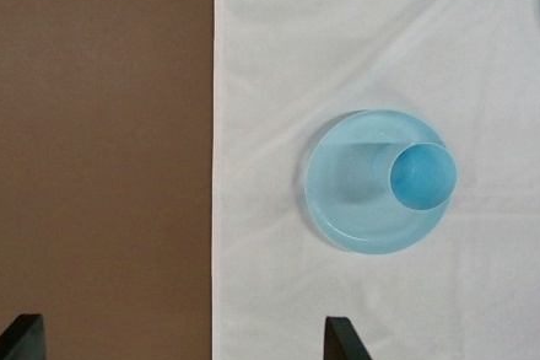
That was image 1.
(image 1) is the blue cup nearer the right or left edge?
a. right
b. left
a
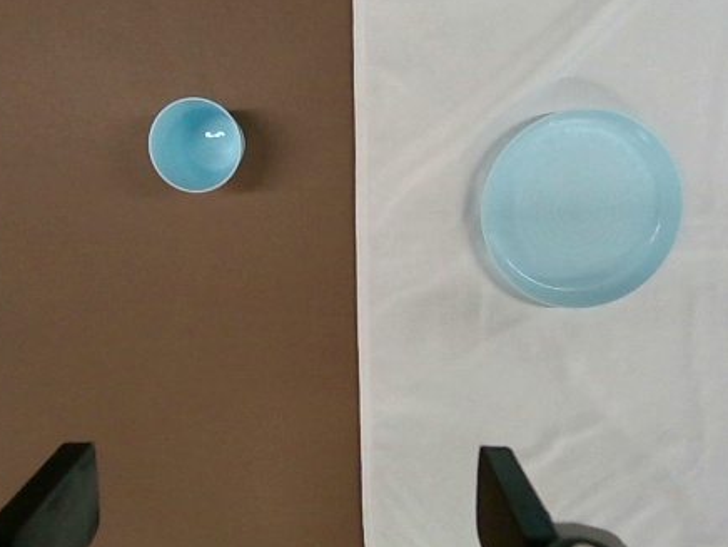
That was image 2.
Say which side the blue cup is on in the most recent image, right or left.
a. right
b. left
b
